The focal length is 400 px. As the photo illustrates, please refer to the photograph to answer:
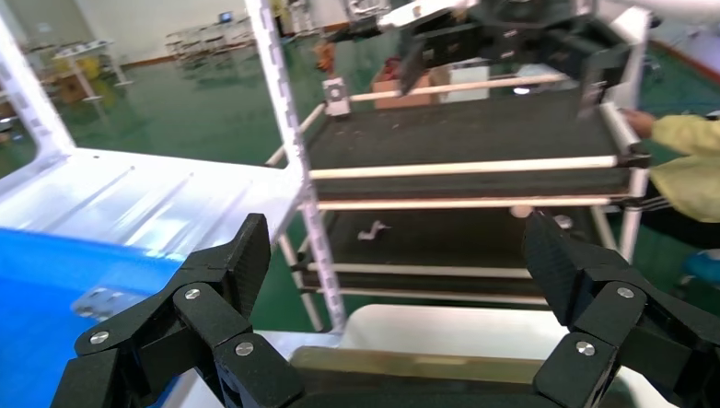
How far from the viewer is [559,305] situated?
0.13 m

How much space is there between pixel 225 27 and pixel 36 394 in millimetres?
6092

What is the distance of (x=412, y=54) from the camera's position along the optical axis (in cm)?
27.2

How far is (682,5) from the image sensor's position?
18.87 inches

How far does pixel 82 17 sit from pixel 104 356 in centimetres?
746.1

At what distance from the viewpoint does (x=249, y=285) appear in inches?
5.28

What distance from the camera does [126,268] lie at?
1.476 feet

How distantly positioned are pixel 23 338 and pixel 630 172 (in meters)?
1.26

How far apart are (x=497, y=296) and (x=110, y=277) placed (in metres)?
1.13

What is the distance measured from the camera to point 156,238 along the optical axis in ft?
1.89

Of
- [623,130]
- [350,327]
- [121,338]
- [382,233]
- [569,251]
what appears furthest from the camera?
[382,233]

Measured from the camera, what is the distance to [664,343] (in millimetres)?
94

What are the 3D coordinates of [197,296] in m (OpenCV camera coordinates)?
(-0.043, 0.024, 0.107)

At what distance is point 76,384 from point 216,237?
51.0cm

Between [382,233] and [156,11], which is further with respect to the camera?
[156,11]

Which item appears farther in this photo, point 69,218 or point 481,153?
point 481,153

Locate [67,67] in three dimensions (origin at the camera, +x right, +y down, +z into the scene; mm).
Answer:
(-3677, -1718, 5118)

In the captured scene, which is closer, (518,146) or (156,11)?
(518,146)

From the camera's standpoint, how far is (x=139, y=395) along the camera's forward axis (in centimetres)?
10.0

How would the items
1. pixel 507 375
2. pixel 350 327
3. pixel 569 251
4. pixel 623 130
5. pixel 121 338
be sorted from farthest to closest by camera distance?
pixel 623 130 > pixel 350 327 > pixel 507 375 > pixel 569 251 > pixel 121 338

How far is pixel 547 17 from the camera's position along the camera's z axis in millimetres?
275

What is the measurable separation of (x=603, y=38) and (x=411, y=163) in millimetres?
989

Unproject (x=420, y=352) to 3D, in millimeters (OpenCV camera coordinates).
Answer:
(107, 262, 702)
